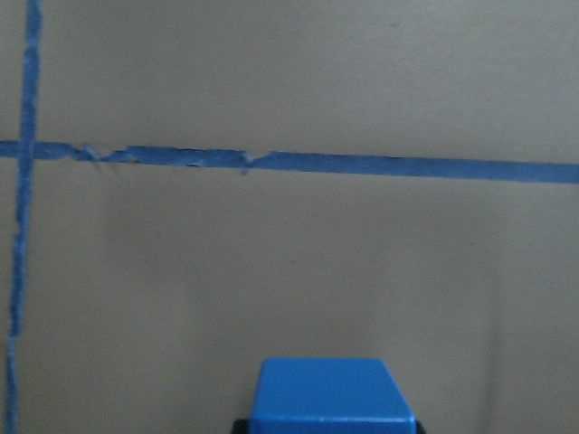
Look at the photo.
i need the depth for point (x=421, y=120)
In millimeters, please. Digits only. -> 220
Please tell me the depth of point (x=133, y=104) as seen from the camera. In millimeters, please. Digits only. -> 234
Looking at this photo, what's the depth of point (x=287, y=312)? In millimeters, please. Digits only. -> 224
